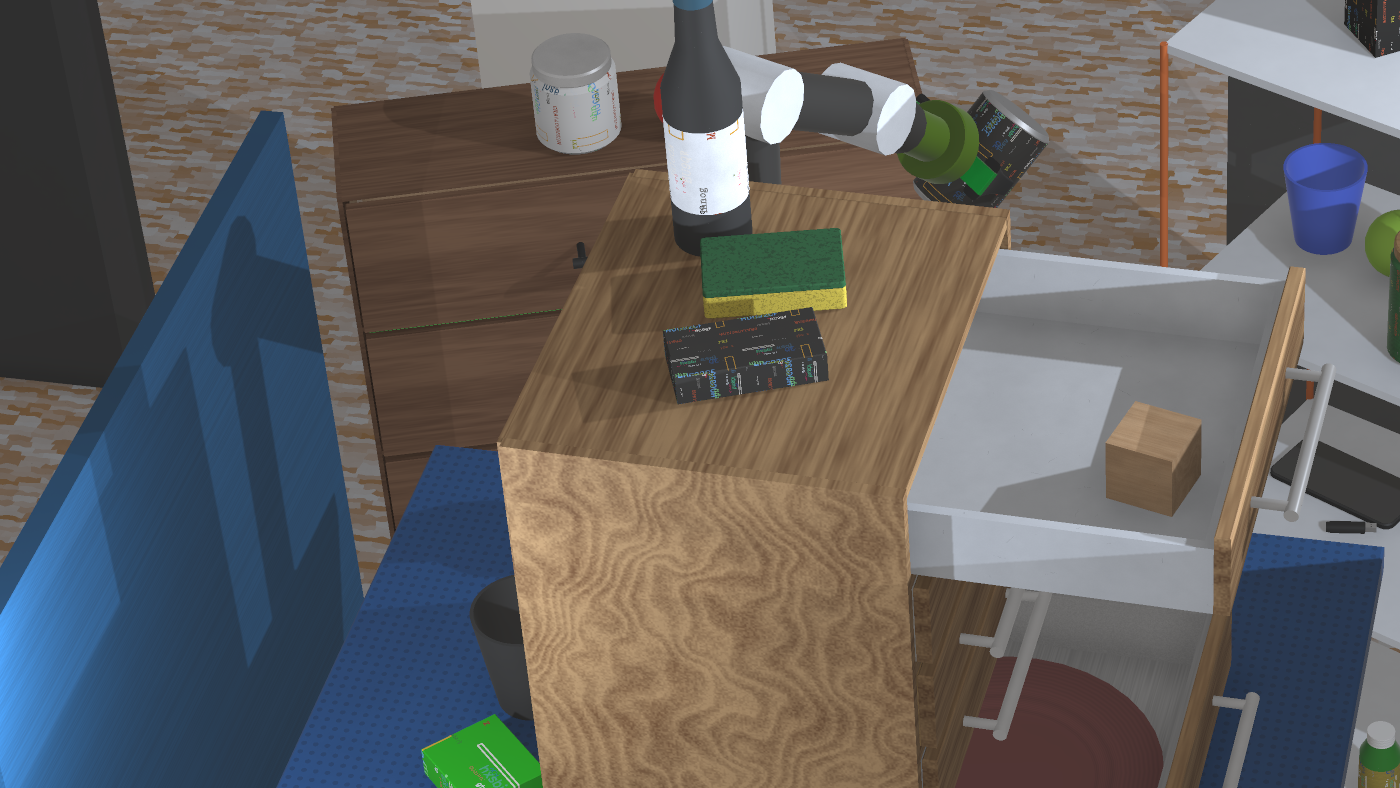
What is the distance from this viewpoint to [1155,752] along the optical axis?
126.22 inches

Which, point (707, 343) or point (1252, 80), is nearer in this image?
point (707, 343)

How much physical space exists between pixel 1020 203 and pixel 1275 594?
2021 millimetres

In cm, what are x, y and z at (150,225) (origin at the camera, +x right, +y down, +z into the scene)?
(-74.0, -22.7, 545.9)

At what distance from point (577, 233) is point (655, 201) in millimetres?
966

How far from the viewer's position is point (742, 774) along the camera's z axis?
10.032 ft

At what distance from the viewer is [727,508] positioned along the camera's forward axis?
2.890 metres

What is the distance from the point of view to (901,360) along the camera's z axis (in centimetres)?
295.8

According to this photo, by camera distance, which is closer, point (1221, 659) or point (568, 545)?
point (568, 545)

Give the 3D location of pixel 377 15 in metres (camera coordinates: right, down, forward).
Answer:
(-0.463, -0.543, 5.820)

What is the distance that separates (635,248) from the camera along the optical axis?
308.8cm

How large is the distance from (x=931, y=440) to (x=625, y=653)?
0.277m

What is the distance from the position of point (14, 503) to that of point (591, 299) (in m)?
2.133

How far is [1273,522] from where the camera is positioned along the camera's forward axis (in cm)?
432.9

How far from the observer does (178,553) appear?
10.806 ft

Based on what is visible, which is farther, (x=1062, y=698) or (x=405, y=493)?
(x=405, y=493)

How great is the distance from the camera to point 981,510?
2948 mm
